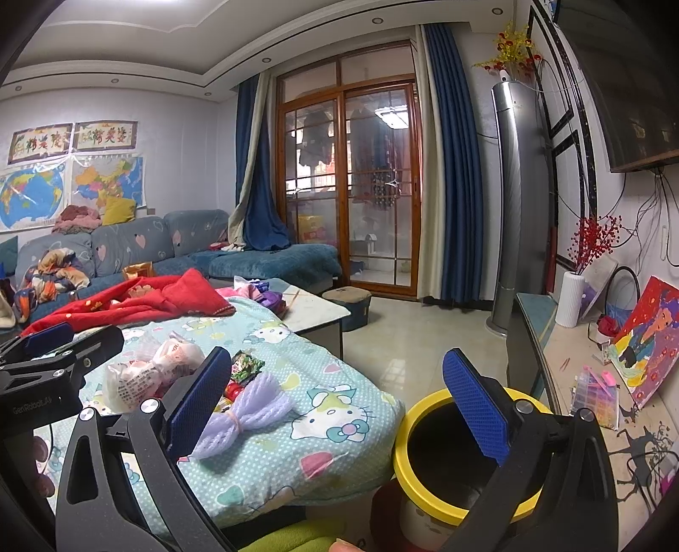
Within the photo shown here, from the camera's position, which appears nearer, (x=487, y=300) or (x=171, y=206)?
(x=487, y=300)

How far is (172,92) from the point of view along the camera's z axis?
2246 mm

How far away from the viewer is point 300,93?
257.1cm

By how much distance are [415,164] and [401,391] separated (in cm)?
194.0

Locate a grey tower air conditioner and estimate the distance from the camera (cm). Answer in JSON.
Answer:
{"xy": [520, 204], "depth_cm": 131.9}

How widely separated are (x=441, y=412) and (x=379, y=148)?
8.235 ft

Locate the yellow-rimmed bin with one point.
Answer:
(425,501)

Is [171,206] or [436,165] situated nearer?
[436,165]

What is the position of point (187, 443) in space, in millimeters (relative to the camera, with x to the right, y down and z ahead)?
(-51, 55, 64)

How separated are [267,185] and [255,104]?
3.383 feet

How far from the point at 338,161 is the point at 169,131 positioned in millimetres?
2293

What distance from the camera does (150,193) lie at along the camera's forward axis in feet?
7.925

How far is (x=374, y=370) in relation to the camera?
1316mm

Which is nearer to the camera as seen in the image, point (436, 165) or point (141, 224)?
point (436, 165)

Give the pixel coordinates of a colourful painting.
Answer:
(649, 336)

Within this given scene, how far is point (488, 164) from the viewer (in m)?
1.682

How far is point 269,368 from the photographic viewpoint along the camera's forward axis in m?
0.405

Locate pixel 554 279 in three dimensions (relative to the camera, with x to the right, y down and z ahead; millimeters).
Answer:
(1517, 3, 1346)

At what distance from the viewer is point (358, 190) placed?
256.1cm

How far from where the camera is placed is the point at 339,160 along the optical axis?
2.479 meters
